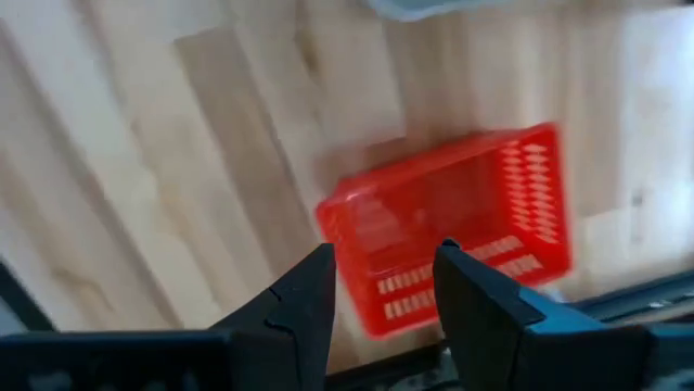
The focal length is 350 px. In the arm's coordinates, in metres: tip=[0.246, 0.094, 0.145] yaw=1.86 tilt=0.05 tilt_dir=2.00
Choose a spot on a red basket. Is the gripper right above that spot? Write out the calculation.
Red basket: at (450, 222)
Spot straight below the gripper: (356, 148)
Gap right in the image ≈ 0.077 m
Gap up in the image ≈ -0.061 m
Image right, in the arm's axes = (cos(yaw), sin(yaw)) = (cos(1.86), sin(1.86)) = (-0.285, 0.958)
Image up, in the arm's axes = (-sin(yaw), cos(yaw)) = (-0.958, -0.285)
Move = gap right × image right + gap up × image up = 0.077 × (-0.285, 0.958) + (-0.061) × (-0.958, -0.285) = (0.036, 0.091) m
New position = tip + move = (0.246, 0.094) + (0.036, 0.091) = (0.282, 0.185) m
Distance to move = √(0.036² + 0.091²) = 0.098 m
Lined up (within 0.02 m)? 0.098 ≥ 0.02, so no
